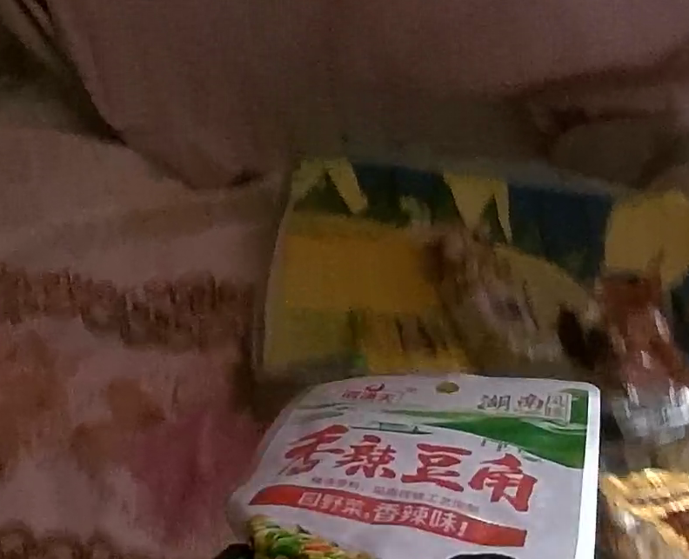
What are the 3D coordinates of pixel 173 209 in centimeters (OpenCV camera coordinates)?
(-11.9, -5.2, 44.2)

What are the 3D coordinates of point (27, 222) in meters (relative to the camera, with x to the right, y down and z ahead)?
(-0.220, -0.047, 0.412)

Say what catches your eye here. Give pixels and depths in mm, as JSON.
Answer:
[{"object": "white spicy-bean snack packet", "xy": [423, 528], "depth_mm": 131}]

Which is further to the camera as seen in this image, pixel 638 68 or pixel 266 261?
pixel 638 68

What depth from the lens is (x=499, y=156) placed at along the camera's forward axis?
718 millimetres

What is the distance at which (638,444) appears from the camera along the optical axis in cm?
30.7

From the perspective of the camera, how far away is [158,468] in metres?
0.286

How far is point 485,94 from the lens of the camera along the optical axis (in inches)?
26.24

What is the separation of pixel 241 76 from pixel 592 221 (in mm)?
358

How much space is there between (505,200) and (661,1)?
0.954 feet

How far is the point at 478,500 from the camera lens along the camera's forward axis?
136 mm

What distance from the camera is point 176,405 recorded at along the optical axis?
31.9 centimetres

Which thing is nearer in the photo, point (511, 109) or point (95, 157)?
point (95, 157)

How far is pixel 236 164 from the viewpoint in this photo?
1.655 ft

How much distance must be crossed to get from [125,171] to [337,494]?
39.9 cm

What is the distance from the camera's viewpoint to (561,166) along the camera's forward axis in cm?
70.7

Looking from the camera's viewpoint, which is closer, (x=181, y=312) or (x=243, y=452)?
(x=243, y=452)

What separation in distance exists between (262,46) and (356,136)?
144mm
